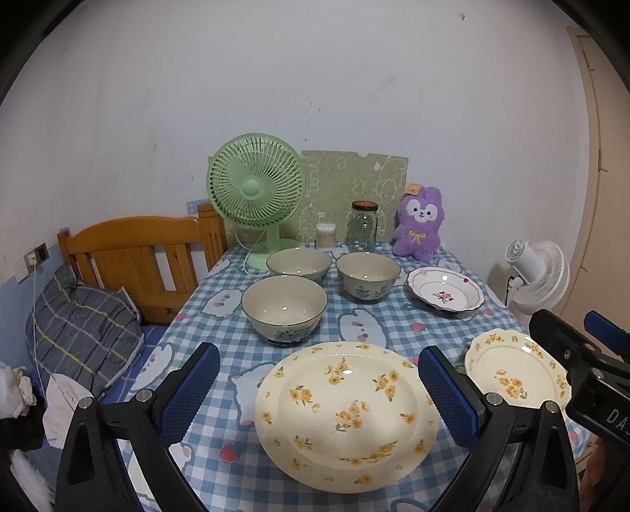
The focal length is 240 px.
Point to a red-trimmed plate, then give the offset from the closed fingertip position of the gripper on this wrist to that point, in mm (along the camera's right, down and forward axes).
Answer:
(445, 293), offset (282, 5, 351)

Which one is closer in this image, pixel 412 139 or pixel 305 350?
pixel 305 350

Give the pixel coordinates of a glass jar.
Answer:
(363, 228)

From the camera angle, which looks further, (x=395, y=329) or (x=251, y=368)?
(x=395, y=329)

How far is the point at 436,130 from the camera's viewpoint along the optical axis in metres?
0.576

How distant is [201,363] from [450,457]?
0.914 feet

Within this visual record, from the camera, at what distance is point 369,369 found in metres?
0.297

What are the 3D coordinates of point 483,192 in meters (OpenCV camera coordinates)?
(0.576, -0.287, 0.662)

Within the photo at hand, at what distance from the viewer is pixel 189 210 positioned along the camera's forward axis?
2.236ft

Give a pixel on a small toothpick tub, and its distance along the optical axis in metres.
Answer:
(326,234), 0.660 metres

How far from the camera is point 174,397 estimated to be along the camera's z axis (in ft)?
0.217

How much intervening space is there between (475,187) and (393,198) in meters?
0.311

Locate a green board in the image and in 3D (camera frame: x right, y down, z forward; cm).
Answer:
(354, 184), at (10.9, -26.4, 66.8)

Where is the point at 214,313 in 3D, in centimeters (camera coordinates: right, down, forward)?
(-19.5, 7.1, 42.3)

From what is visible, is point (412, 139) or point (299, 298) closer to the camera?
point (299, 298)

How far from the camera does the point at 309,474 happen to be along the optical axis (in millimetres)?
163

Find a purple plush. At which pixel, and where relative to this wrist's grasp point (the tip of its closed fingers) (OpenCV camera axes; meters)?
(419,224), offset (0.281, -0.175, 0.482)

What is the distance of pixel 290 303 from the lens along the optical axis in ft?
1.287

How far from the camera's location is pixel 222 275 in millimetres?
560

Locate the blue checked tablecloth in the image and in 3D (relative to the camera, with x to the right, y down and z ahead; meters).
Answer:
[362,331], at (0.076, 0.094, 0.393)

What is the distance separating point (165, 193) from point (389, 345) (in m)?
0.775

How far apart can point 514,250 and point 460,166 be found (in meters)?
0.336

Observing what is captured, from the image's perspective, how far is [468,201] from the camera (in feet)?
2.227
